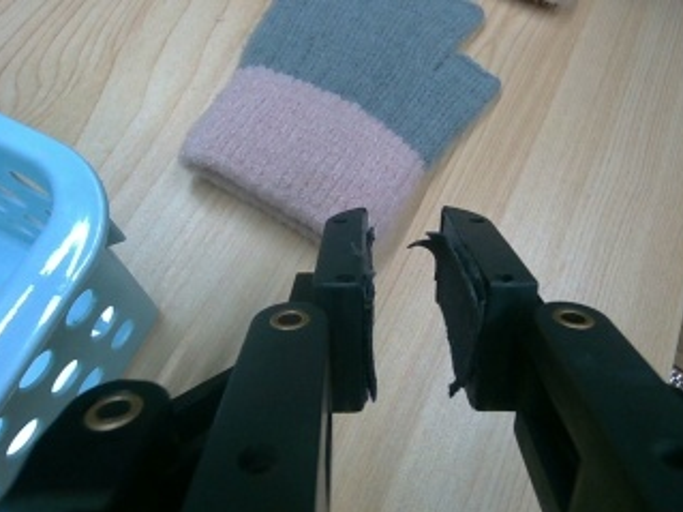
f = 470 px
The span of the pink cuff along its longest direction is 0.081m.
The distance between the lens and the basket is 0.076m.
